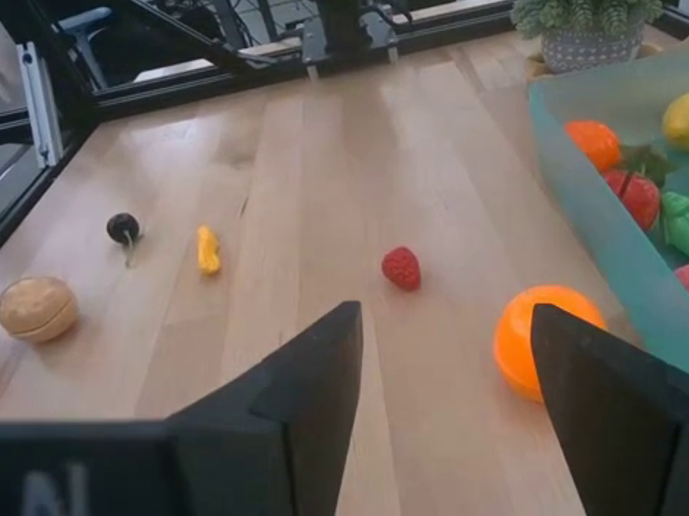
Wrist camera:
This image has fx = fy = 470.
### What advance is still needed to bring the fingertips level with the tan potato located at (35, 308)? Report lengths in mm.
approximately 174 mm

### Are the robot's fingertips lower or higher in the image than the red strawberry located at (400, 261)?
lower

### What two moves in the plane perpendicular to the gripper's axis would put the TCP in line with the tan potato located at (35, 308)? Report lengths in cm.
left 25.3 cm, down 8.8 cm

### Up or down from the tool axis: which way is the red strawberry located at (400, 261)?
down

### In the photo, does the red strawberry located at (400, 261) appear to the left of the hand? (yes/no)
yes

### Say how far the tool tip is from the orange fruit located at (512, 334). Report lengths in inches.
approximately 5.1 in

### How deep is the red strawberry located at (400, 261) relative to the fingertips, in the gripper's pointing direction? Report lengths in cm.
approximately 18.5 cm

